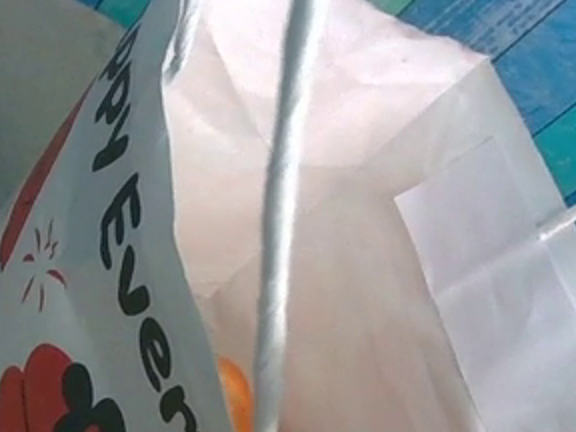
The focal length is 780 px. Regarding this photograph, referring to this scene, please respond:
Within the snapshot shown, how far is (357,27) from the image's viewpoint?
23.1 cm

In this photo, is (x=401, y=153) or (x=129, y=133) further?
(x=401, y=153)

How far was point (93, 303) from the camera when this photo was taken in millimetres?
158

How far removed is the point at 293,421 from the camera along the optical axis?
0.31 meters

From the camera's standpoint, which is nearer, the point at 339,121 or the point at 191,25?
the point at 191,25

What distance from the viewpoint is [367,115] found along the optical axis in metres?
0.27

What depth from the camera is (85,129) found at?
0.587 feet

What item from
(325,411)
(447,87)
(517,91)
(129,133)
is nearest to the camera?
(129,133)

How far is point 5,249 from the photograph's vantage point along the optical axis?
0.691ft

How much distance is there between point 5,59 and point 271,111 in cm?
30.5

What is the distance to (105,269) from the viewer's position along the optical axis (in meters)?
0.15

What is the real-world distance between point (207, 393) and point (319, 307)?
0.582ft

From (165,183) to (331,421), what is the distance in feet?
0.60

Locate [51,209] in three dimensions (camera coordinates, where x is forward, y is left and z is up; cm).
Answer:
(18.3, 5.5, 0.1)

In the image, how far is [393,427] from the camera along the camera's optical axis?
10.73 inches

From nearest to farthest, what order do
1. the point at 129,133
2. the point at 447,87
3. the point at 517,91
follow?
the point at 129,133, the point at 447,87, the point at 517,91

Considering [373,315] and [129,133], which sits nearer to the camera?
[129,133]

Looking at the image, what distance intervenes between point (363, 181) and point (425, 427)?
91 millimetres

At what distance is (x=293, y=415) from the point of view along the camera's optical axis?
31.0 cm

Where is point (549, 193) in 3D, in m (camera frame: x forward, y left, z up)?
(0.243, -0.082, 0.007)

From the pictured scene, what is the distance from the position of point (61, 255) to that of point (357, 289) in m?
0.14

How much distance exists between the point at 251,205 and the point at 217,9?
0.09 meters

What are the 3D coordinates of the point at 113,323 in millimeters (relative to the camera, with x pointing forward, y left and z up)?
(152, 34, -21)
